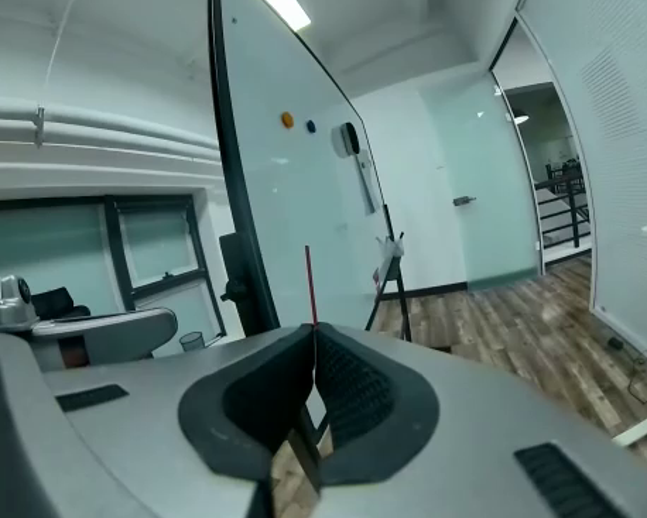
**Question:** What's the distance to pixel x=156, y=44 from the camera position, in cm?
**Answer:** About 114.3 cm from the camera.

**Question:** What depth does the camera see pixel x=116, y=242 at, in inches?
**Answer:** About 56.2 in.

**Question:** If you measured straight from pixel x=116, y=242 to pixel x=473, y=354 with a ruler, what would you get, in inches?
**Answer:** roughly 117.5 in

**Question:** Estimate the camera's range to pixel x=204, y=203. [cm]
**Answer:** It's 206.2 cm away.

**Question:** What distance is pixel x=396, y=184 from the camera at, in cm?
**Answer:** Maybe 223.2 cm.

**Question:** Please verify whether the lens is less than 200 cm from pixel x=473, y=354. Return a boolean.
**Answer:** True

